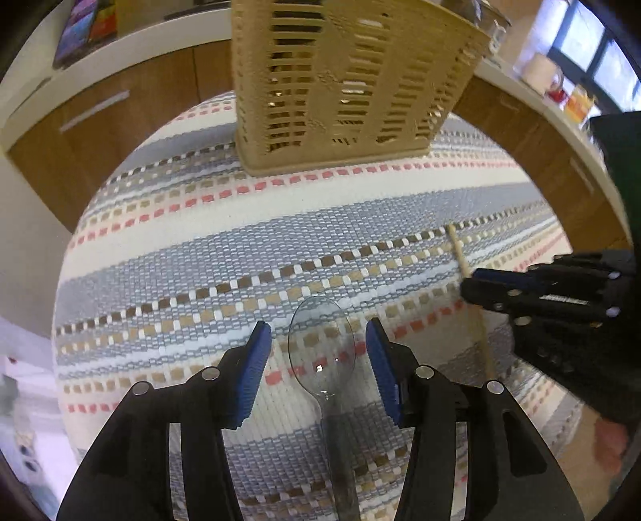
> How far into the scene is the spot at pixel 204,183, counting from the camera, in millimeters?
163 mm
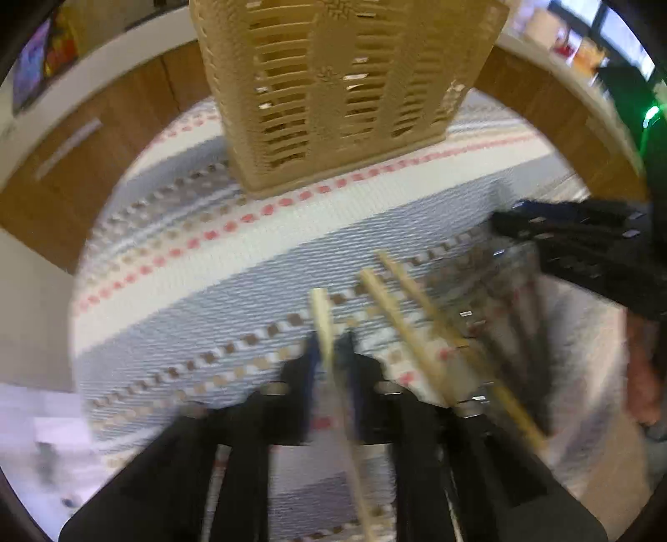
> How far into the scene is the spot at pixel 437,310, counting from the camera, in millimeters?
138 mm
